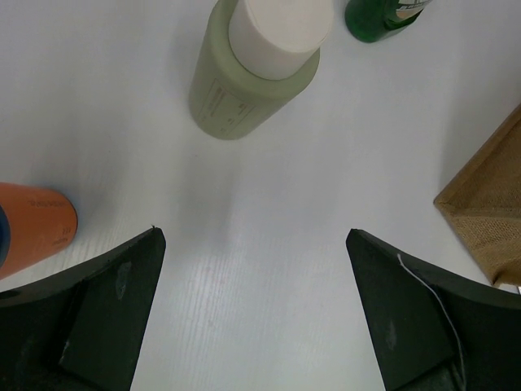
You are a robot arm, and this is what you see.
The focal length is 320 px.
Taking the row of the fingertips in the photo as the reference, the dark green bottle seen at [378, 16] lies above it.
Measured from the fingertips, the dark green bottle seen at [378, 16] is 270 millimeters away.
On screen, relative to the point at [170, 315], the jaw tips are higher.
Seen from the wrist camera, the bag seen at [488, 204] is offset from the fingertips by 240 millimeters right.
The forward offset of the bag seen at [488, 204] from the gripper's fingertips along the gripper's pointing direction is 128 millimeters.
